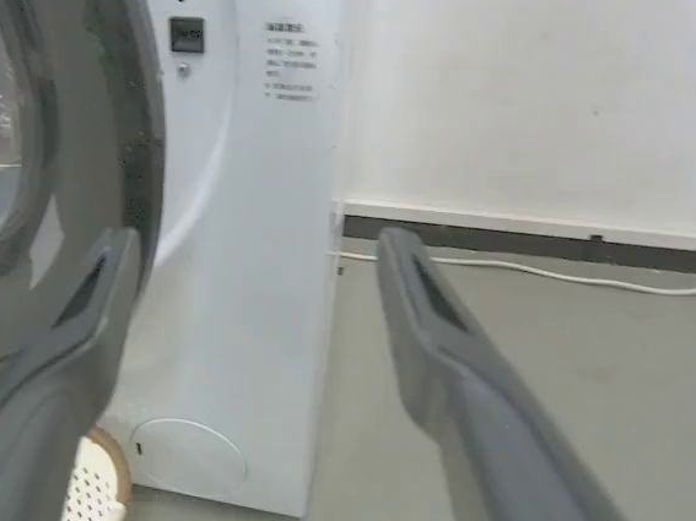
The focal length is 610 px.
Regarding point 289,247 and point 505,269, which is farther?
point 505,269

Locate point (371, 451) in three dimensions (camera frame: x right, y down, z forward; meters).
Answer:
(0.023, 0.212, 0.703)

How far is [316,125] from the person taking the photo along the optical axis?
0.36 metres

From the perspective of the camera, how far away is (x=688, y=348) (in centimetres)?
88.6

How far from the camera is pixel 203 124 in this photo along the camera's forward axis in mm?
380

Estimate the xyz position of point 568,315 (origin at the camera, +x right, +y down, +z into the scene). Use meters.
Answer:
(0.306, 0.076, 0.924)

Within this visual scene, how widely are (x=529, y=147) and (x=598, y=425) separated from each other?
0.39 metres

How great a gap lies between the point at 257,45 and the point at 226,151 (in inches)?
2.82

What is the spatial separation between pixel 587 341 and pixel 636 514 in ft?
0.87

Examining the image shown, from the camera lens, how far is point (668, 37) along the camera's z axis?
82.2 centimetres

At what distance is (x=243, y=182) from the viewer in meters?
0.38

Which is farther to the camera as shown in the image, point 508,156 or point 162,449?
point 508,156

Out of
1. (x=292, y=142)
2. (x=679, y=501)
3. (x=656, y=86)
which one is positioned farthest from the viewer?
(x=656, y=86)

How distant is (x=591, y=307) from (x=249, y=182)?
0.70 m

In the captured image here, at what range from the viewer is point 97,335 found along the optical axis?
85 mm

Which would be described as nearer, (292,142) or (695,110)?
(292,142)

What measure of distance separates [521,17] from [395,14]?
0.16 meters

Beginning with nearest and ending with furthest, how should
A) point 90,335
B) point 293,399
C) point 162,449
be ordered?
point 90,335, point 293,399, point 162,449

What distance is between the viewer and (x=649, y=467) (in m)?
0.73

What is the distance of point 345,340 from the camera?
0.83 m

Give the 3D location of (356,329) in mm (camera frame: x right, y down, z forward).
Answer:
(9, 94, 862)

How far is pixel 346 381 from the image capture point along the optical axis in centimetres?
78.1

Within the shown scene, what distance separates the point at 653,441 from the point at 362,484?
338 mm
